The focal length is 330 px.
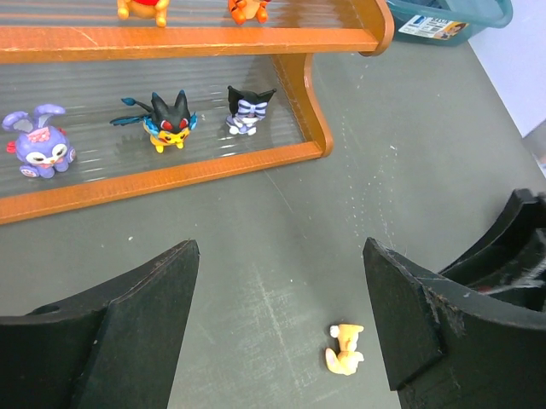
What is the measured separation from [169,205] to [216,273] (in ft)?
0.273

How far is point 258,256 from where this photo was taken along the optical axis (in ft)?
1.169

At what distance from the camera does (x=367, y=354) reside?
0.366 m

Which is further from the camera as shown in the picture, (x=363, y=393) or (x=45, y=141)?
(x=363, y=393)

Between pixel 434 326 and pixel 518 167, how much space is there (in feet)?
2.127

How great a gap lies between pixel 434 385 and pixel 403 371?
22 millimetres

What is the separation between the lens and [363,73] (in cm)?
51.3

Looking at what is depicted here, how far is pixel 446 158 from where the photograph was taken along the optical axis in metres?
0.523

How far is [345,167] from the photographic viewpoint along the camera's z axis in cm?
44.0

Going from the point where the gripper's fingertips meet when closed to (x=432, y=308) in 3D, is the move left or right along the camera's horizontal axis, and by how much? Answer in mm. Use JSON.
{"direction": "right", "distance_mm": 37}

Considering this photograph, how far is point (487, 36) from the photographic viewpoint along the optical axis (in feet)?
2.138

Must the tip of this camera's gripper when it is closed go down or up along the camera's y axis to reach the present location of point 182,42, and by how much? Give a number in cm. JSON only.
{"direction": "up", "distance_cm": 12.6}

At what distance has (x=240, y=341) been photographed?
322mm

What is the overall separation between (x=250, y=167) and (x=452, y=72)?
47.1cm

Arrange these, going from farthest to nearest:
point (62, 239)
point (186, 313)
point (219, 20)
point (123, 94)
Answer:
point (123, 94) > point (62, 239) > point (219, 20) > point (186, 313)

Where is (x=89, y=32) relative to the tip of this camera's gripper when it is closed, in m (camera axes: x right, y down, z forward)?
(-0.113, -0.121, 0.046)

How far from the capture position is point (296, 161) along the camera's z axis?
0.393 m

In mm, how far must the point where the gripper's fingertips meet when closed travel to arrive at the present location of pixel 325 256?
246

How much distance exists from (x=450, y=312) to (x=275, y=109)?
38.4 cm

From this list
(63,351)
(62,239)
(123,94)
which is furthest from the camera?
(123,94)

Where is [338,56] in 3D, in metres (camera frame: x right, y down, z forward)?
(0.093, -0.227, 0.506)

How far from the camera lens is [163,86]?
0.377 m

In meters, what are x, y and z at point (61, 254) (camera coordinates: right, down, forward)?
(-0.190, 0.043, 0.290)

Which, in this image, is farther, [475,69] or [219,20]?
[475,69]

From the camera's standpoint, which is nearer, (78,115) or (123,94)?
(78,115)

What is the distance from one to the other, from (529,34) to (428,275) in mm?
745

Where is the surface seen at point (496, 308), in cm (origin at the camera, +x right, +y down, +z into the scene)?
(4.9, 2.3, 7.4)
